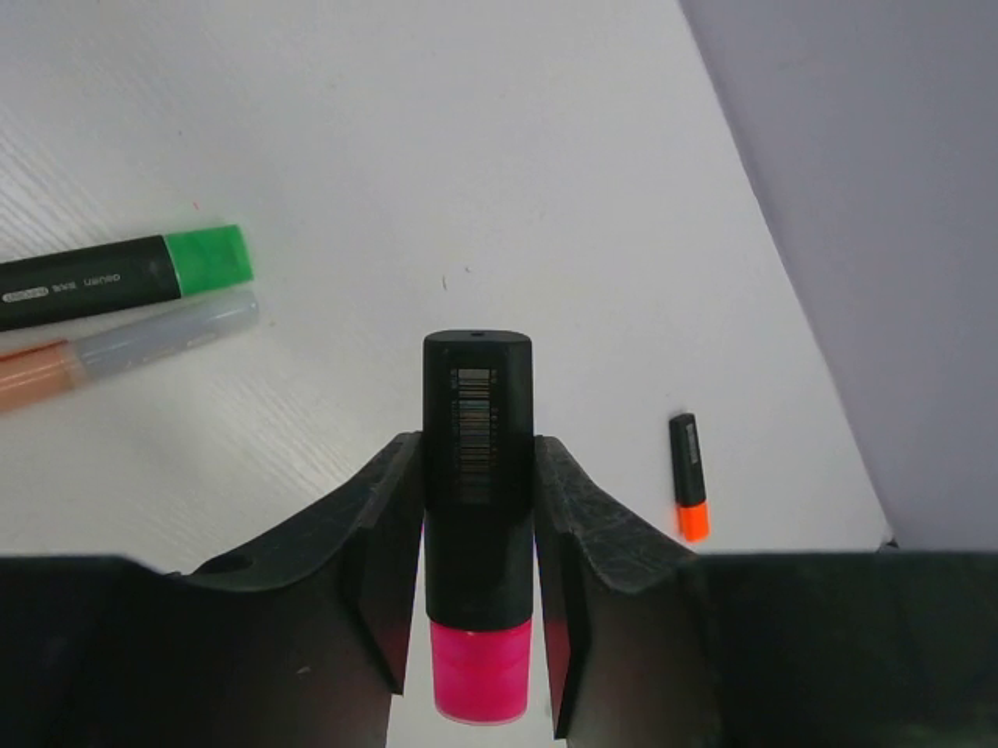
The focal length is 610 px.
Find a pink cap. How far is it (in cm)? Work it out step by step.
Location: (482, 672)
Opposite edges: (433, 674), (528, 672)
Span in the image = √((528 - 433)² + (674 - 672)²) = 95 px
Real span ≈ 2.5 cm
Distance = focal length × real span / span in the image = 610 × 2.5 / 95 = 16.1 cm
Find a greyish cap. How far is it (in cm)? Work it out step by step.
Location: (172, 331)
Opposite edges: (161, 315), (173, 353)
Span in the image = √((173 - 161)² + (353 - 315)²) = 40 px
Real span ≈ 1.7 cm
Distance = focal length × real span / span in the image = 610 × 1.7 / 40 = 25.9 cm
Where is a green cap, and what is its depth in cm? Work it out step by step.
Location: (211, 259)
Opposite edges: (173, 266), (246, 250)
Span in the image = √((246 - 173)² + (266 - 250)²) = 75 px
Real span ≈ 3.1 cm
Distance = focal length × real span / span in the image = 610 × 3.1 / 75 = 25.2 cm
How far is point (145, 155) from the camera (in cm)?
25.6
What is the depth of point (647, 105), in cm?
43.5
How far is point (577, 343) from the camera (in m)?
0.415
